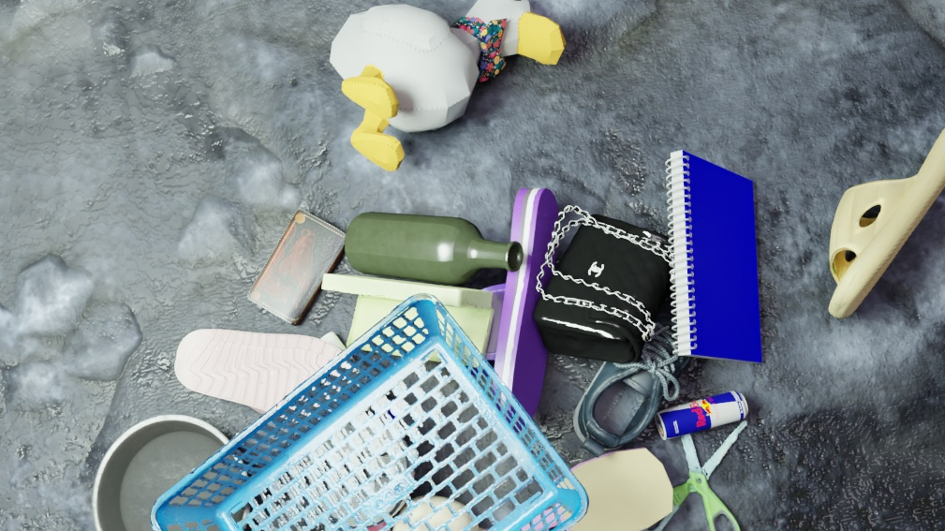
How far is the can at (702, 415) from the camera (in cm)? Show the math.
Edge pixels: (658, 426), (747, 402)
Actual size: about 10.1 cm
Size in pixels = sqrt((747 - 658)^2 + (426 - 402)^2) = 92 px
Focal length: about 860 px
Distance = focal length * actual size / size in pixels = 860 * 10.1 / 92 = 94.4 cm
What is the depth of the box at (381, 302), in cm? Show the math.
Edge pixels: (321, 288), (499, 307)
Actual size: about 19.2 cm
Size in pixels = sqrt((499 - 321)^2 + (307 - 288)^2) = 179 px
Distance = focal length * actual size / size in pixels = 860 * 19.2 / 179 = 92.2 cm
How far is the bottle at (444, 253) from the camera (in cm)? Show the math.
Edge pixels: (344, 243), (522, 256)
Actual size: about 19.2 cm
Size in pixels = sqrt((522 - 344)^2 + (256 - 243)^2) = 178 px
Distance = focal length * actual size / size in pixels = 860 * 19.2 / 178 = 92.8 cm
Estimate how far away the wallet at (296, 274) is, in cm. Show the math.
Edge pixels: (325, 221), (271, 313)
Actual size: about 12.6 cm
Size in pixels = sqrt((325 - 271)^2 + (313 - 221)^2) = 107 px
Distance = focal length * actual size / size in pixels = 860 * 12.6 / 107 = 101.3 cm
